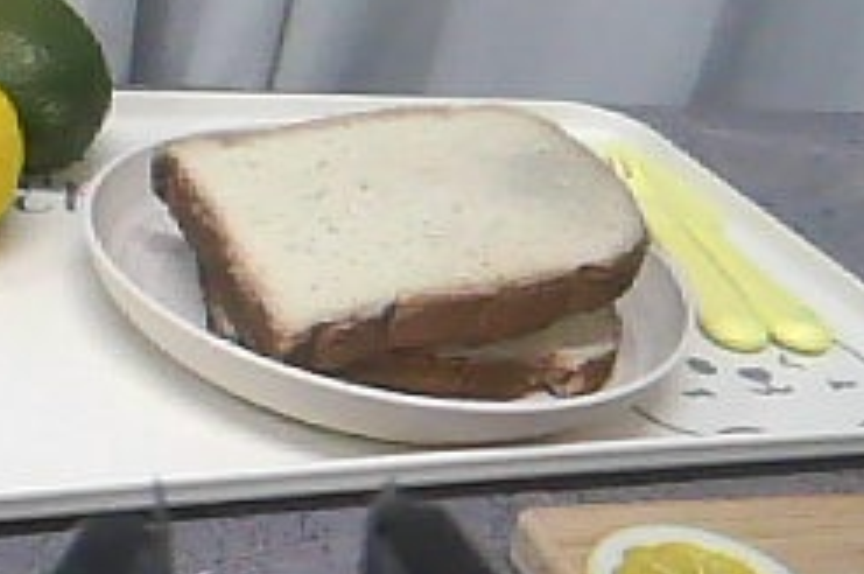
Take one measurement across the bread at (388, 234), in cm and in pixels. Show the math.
Actual size ≈ 13.9 cm
Endpoints: (202, 262), (631, 199)
Size in the image = √((631 − 202)² + (262 − 199)²) = 434 px
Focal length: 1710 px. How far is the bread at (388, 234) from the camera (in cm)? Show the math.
Depth = focal length × actual size ÷ size in the image = 1710 × 13.9 ÷ 434 = 54.8 cm
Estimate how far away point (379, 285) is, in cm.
49.2
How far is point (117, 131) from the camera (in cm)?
67.6
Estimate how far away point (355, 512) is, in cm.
46.7
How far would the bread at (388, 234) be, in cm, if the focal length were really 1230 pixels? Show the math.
Depth = focal length × actual size ÷ size in the image = 1230 × 13.9 ÷ 434 = 39.4 cm
